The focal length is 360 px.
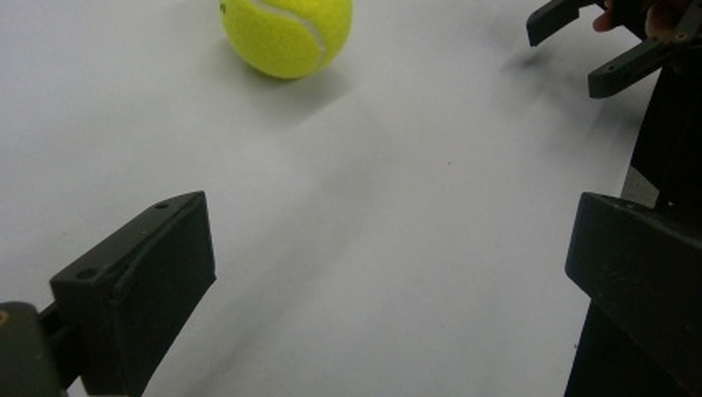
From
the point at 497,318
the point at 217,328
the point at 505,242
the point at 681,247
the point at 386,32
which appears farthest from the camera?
the point at 386,32

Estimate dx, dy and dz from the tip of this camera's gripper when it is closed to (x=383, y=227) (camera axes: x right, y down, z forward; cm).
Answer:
(0.7, 1.3, 7.4)

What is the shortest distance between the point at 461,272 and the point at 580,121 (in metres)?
0.19

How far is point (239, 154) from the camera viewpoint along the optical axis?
17.6 centimetres

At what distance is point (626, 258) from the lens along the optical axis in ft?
0.25

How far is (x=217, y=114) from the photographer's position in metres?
0.18

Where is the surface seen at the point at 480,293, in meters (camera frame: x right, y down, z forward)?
(0.068, 0.050, 0.187)

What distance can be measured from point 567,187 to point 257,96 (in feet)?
0.70

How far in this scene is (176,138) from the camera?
16.9cm

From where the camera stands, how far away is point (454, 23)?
0.29m

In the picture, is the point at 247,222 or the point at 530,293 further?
the point at 530,293

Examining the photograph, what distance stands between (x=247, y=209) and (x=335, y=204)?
4.3 cm

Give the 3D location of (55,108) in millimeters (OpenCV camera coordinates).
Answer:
(-130, -40, 157)

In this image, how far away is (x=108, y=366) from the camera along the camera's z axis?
0.06 metres

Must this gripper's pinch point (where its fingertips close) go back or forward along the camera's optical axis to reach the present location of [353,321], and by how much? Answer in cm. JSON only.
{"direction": "forward", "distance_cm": 4.7}

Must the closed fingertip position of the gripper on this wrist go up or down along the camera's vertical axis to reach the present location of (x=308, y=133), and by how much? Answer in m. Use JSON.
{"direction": "up", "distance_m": 0.038}

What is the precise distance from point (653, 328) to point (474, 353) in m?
0.11

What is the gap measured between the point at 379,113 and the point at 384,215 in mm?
69

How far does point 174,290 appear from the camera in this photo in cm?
7.7

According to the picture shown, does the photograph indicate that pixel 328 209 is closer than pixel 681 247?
No

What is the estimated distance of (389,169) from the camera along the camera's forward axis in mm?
204

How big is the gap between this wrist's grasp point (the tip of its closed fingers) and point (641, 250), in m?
0.06

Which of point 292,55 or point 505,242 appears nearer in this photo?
point 292,55

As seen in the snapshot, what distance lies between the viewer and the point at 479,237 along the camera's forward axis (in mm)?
203

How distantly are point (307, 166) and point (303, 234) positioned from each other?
1.47 inches

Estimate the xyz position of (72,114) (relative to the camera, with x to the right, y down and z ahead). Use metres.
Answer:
(-0.124, -0.037, 0.158)

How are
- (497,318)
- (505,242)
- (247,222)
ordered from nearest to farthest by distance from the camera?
1. (247,222)
2. (497,318)
3. (505,242)
